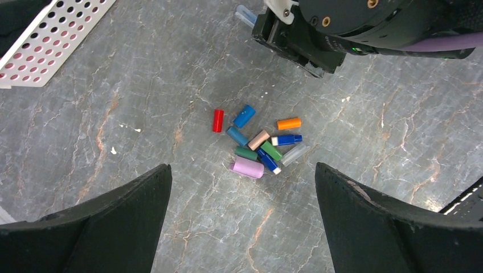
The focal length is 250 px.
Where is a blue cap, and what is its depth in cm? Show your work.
Position in the image: (247, 113)
Endpoints: (236, 125), (251, 108)
Size in the image = √((251 - 236)² + (125 - 108)²) = 23 px
Physical size ≈ 3.1 cm
Distance from the camera = focal length × physical size / size in the image = 250 × 3.1 / 23 = 33.7 cm
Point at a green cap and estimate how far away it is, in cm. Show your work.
Position in the image: (270, 150)
Endpoints: (263, 143), (280, 158)
Size in the image = √((280 - 263)² + (158 - 143)²) = 23 px
Physical size ≈ 3.0 cm
Distance from the camera = focal length × physical size / size in the image = 250 × 3.0 / 23 = 32.6 cm
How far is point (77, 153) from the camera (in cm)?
34.8
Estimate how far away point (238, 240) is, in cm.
35.7
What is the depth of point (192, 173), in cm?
34.7
